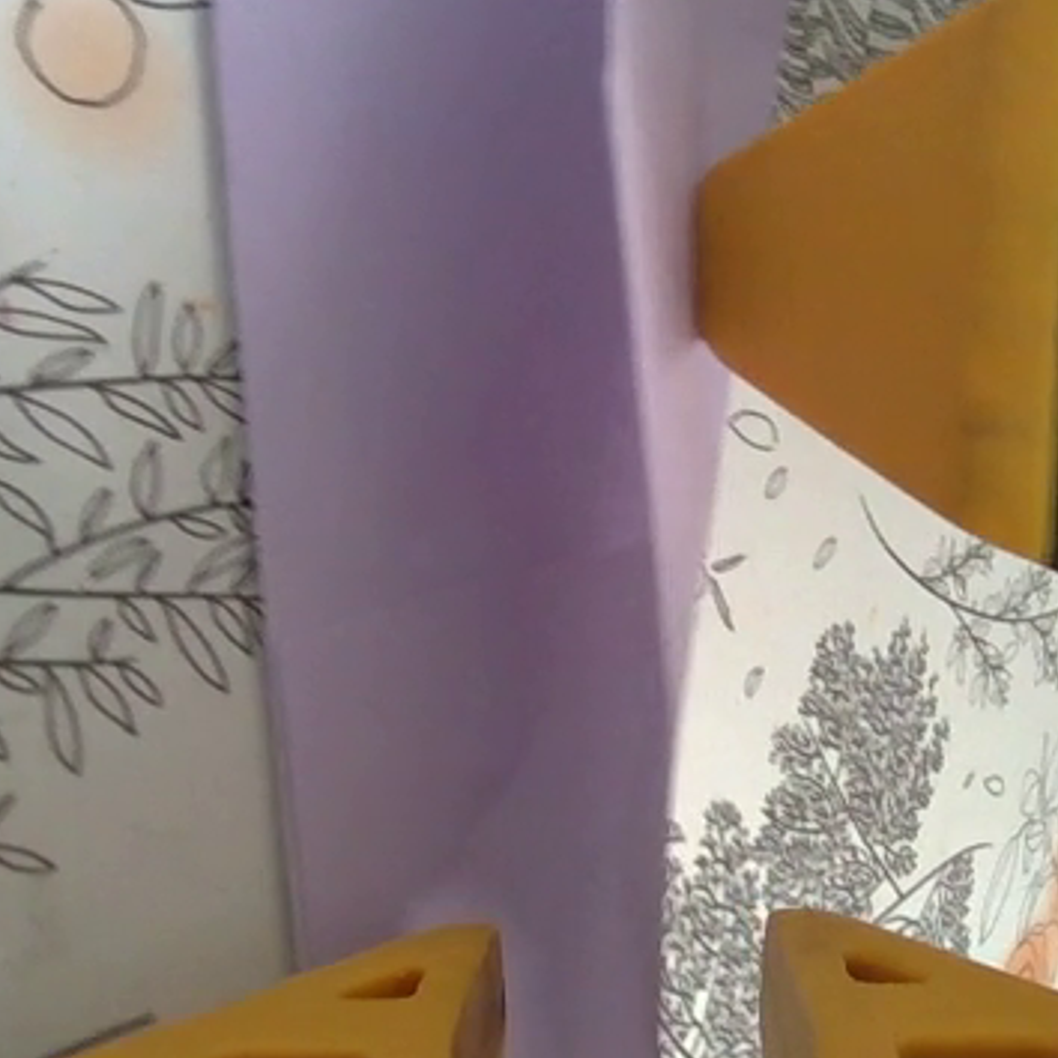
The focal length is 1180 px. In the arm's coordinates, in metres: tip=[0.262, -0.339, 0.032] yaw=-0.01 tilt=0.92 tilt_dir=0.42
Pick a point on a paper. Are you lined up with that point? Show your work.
Paper: at (479, 518)
Going straight down, the gripper lands at: (448, 903)
Error right in the image ≈ 0.005 m
Error up in the image ≈ 0.035 m
Image right, in the arm's axes = (cos(yaw), sin(yaw)) = (cos(-0.01), sin(-0.01)) = (1.000, -0.010)
Image up, in the arm's axes = (-sin(yaw), cos(yaw)) = (0.010, 1.000)
Move = error right × image right + error up × image up = 0.005 × (1.000, -0.010) + 0.035 × (0.010, 1.000) = (0.005, 0.035) m
Target = tip + move = (0.262, -0.339) + (0.005, 0.035) = (0.267, -0.304) m
Length of the move = √(0.005² + 0.035²) = 0.035 m
Lined up (within 0.02 m)? 0.035 ≥ 0.02, so no
